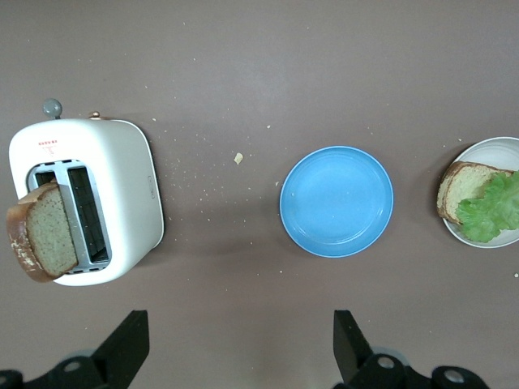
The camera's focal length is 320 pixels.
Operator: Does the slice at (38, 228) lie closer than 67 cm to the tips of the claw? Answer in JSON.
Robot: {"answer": true}
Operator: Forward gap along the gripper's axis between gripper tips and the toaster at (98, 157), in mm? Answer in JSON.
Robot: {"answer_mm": 237}
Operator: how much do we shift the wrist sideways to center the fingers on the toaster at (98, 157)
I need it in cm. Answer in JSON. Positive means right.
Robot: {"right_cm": -19.6}
